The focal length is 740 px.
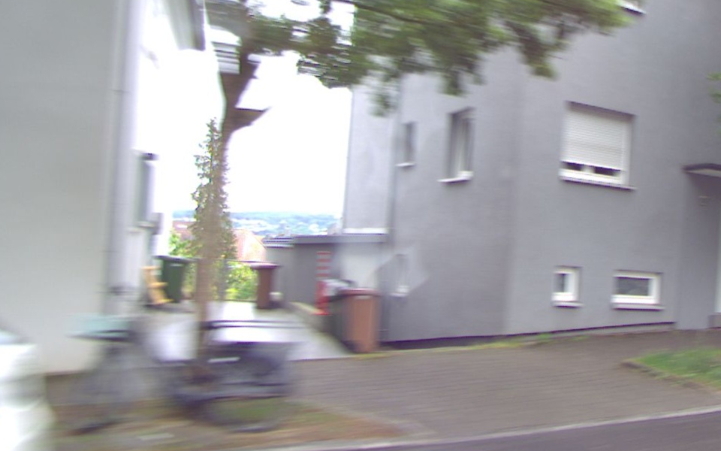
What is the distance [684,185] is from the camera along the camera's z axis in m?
12.4

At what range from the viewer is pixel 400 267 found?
15.6 metres

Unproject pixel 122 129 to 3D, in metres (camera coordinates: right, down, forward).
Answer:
(-3.14, -1.24, 10.83)

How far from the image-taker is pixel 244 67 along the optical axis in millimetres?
7300

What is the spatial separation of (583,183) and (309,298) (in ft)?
20.7

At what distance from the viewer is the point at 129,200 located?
1270 cm

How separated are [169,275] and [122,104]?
21.2 feet

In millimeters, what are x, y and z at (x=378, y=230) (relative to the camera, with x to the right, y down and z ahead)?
(403, 100, 15780)

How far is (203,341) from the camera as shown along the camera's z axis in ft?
22.7

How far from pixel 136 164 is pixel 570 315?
7.60 meters

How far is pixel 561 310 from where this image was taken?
11508 mm

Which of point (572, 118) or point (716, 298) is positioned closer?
point (572, 118)

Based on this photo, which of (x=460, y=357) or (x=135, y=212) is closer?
(x=460, y=357)

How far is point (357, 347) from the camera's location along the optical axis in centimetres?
1062

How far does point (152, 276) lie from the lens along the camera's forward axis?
1512cm

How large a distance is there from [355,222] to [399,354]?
918 centimetres

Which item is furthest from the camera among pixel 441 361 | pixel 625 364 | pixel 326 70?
pixel 326 70

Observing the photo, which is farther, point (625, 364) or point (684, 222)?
point (684, 222)

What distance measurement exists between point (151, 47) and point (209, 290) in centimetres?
862

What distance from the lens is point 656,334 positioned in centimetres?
1113

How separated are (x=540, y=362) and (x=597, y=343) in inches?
64.3

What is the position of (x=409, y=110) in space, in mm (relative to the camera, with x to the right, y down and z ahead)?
(1003, -2220, 14990)

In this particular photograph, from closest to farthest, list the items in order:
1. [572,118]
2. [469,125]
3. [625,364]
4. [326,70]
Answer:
1. [625,364]
2. [326,70]
3. [572,118]
4. [469,125]
